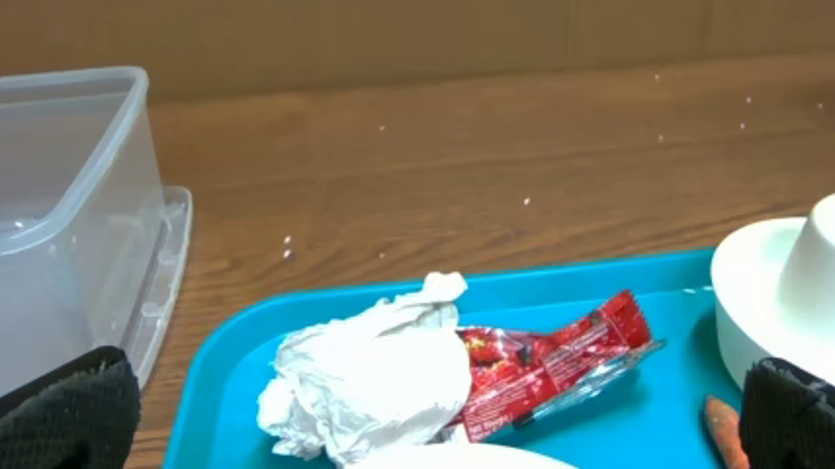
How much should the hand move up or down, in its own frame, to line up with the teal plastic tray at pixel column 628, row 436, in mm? 155 millimetres down.
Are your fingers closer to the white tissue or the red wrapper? The white tissue.
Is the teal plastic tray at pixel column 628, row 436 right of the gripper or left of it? Right.
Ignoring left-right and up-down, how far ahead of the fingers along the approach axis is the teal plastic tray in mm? 120 millimetres.
